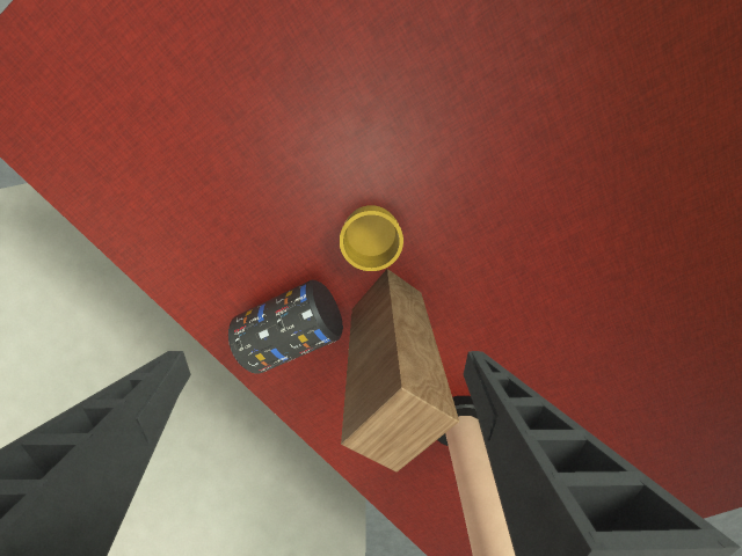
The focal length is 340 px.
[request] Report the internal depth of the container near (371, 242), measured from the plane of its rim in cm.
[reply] 2.8
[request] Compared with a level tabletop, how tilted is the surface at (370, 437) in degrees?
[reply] 0
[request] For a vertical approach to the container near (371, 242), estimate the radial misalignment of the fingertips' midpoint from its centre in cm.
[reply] 4.4
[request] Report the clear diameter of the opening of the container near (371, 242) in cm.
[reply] 5.8
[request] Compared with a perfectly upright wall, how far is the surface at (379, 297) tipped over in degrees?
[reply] 0
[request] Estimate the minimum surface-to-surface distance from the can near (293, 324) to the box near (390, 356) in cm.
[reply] 1.1
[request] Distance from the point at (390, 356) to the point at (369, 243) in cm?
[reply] 15.3
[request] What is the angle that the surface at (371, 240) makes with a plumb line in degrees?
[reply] 90
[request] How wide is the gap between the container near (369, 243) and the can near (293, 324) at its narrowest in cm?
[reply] 4.6
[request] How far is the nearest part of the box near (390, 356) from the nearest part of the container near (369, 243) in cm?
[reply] 1.5
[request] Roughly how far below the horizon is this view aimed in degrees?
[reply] 64
